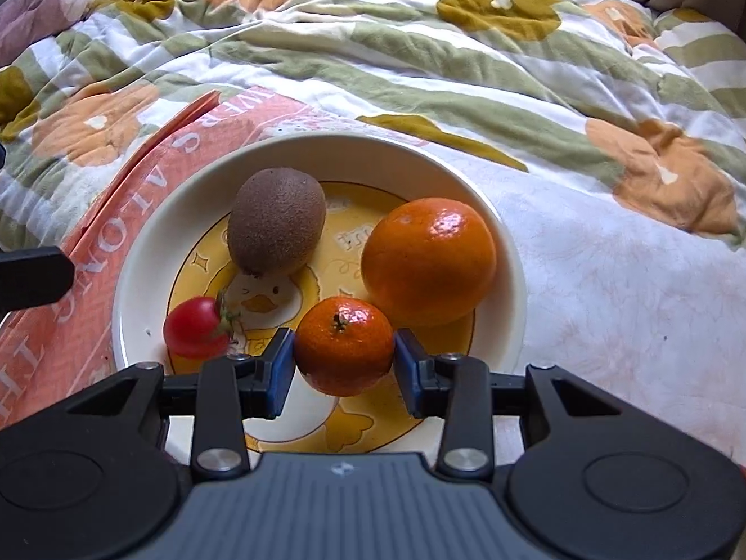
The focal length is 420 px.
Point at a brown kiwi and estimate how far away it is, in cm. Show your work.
Position in the image: (277, 219)
Edges: (232, 210), (319, 235)
Apparent span = sqrt((319 - 232)**2 + (235 - 210)**2) = 91 px
Real span ~ 4.7 cm
Distance = focal length * real span / apparent span = 420 * 4.7 / 91 = 21.7 cm
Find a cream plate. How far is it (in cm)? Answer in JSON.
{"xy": [176, 259], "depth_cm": 22.8}
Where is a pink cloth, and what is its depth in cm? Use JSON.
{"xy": [32, 15], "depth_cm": 66.1}
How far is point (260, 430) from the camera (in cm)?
17.5
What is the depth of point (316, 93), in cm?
64.5
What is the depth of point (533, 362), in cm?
18.8
